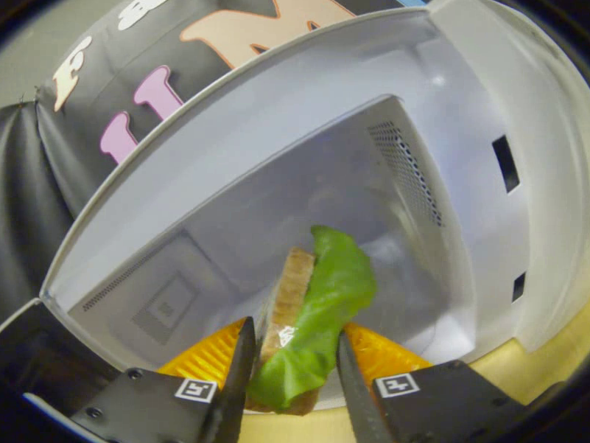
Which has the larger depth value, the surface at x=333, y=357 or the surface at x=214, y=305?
The surface at x=214, y=305
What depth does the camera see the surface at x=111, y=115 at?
40.2 cm
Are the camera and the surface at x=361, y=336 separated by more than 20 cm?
No
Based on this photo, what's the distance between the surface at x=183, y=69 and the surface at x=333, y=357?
55.6 cm
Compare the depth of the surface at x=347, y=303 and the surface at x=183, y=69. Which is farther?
The surface at x=183, y=69
